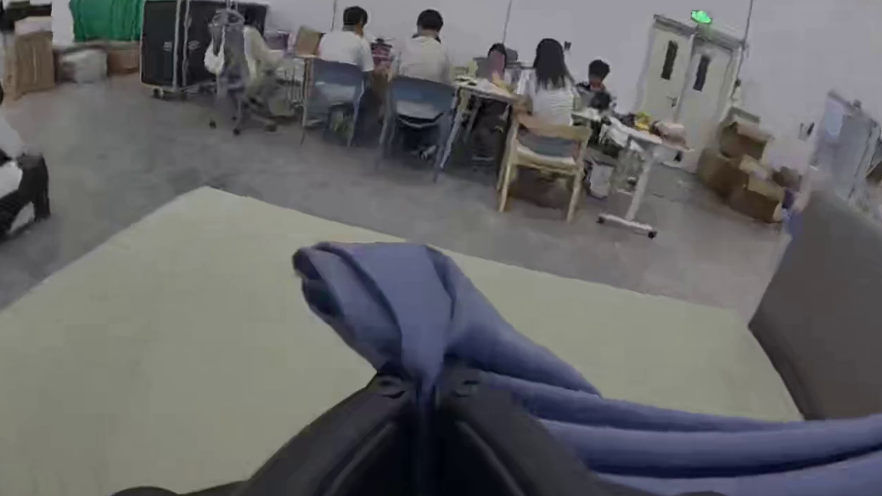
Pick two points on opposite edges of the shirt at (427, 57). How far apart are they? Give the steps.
Physical size ≈ 38.7 cm
Opposite edges: (397, 53), (449, 61)
Apparent size = sqrt((449 - 397)^2 + (61 - 53)^2) = 53 px
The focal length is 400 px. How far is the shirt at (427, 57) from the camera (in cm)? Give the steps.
Depth = focal length * physical size / apparent size = 400 * 38.7 / 53 = 292.1 cm
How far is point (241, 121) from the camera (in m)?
3.63
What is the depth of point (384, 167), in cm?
323.5
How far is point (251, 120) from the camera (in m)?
3.93
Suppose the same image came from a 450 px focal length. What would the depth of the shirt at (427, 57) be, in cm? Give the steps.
Depth = focal length * physical size / apparent size = 450 * 38.7 / 53 = 328.6 cm
